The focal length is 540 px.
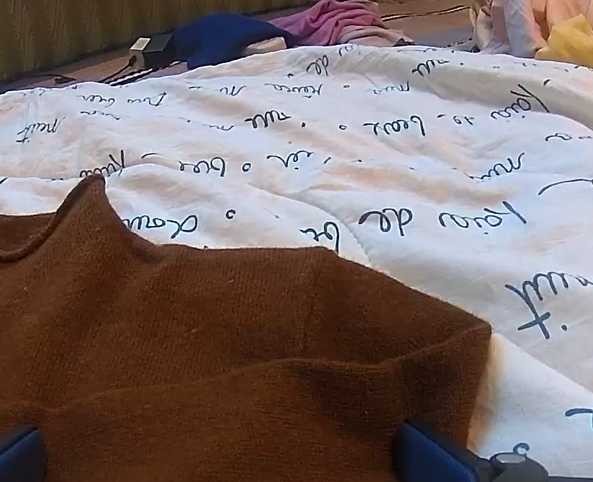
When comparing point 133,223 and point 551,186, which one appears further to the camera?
point 133,223

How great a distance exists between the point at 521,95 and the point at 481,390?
241 mm

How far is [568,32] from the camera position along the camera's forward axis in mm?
433

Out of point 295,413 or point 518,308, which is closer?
point 295,413

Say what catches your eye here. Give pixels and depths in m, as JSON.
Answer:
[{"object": "blue cloth", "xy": [222, 35], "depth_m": 0.843}, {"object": "brown sweater", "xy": [99, 368], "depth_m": 0.161}, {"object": "white quilt", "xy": [518, 223], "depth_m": 0.208}, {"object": "purple cloth", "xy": [330, 17], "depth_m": 0.838}]

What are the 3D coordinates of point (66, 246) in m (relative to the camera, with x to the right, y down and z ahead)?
(-0.096, 0.001, 0.212)

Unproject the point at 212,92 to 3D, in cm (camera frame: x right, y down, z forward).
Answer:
(-5.9, -11.1, 38.5)

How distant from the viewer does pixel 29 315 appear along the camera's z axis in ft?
0.595

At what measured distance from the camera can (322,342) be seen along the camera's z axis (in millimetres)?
159

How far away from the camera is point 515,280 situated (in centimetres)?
17.3

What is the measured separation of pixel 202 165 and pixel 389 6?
1367 millimetres

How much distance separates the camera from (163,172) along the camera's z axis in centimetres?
28.5

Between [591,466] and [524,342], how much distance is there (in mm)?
48

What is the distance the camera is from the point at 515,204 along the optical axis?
22.1cm

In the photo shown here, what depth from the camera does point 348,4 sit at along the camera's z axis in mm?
891

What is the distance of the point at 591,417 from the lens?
116 millimetres

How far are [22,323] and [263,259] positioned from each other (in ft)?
0.303

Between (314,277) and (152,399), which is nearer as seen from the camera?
(152,399)
